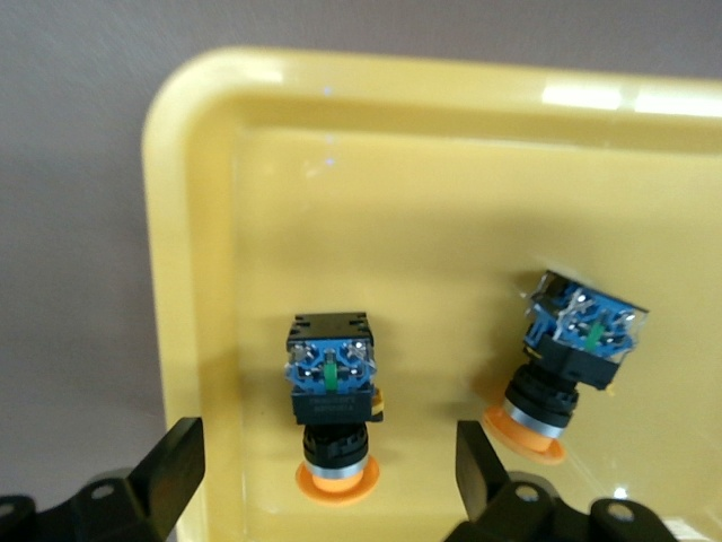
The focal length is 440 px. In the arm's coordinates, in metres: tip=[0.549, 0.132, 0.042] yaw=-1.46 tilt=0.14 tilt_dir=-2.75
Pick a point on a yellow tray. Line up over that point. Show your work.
Yellow tray: pixel (407, 191)
Spot straight below the gripper: (335, 407)
Offset right in the image ≈ 0.033 m
Offset up in the image ≈ 0.085 m
Image right, in the arm's axes = (cos(yaw), sin(yaw)) = (cos(-1.46), sin(-1.46)) = (0.111, -0.994)
Image up, in the arm's axes = (-sin(yaw), cos(yaw)) = (0.994, 0.111)
Move = offset right × image right + offset up × image up = 0.033 × (0.111, -0.994) + 0.085 × (0.994, 0.111) = (0.088, -0.023) m
Target = tip + move = (0.549, 0.132) + (0.088, -0.023) = (0.637, 0.109) m
Length of the move = √(0.088² + (-0.023)²) = 0.091 m
Lined up already (within 0.02 m)? 0.091 ≥ 0.02, so no
